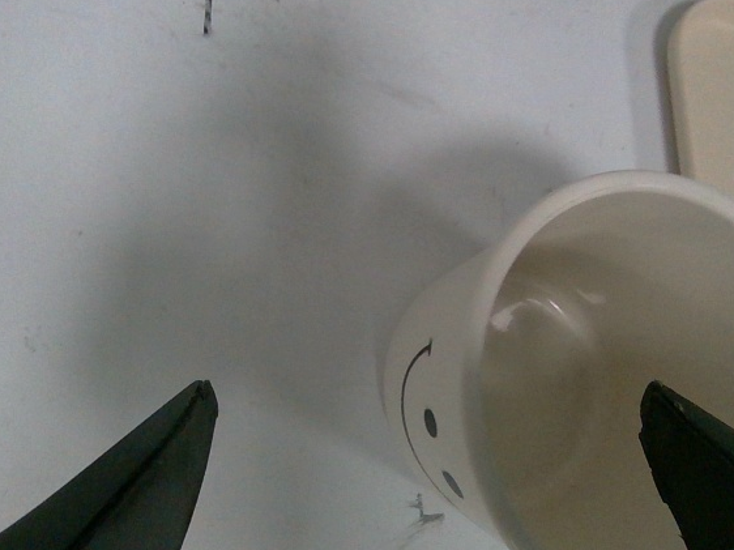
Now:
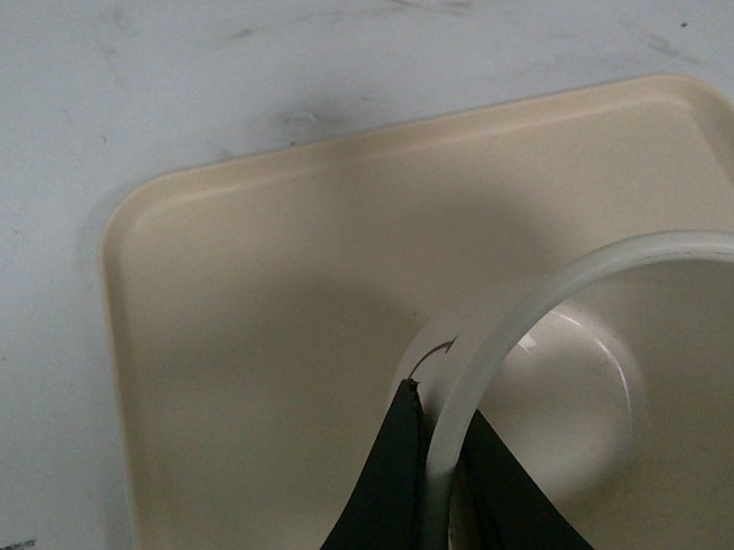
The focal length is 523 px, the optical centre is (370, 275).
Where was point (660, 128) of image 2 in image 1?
out of view
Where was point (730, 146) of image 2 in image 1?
out of view
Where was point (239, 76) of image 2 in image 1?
out of view
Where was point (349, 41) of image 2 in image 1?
out of view
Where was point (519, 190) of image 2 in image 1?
out of view
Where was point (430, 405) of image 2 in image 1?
on the gripper
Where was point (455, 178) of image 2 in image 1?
out of view
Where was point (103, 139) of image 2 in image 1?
out of view
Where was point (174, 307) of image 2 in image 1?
[712, 114]
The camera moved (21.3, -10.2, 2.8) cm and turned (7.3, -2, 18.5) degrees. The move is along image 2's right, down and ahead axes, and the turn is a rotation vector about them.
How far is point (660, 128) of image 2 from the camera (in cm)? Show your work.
In image 1: out of view, so can't triangulate
Estimated depth ≈ 25.9 cm
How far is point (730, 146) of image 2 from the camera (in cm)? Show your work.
In image 1: out of view, so can't triangulate
Estimated depth ≈ 25.6 cm
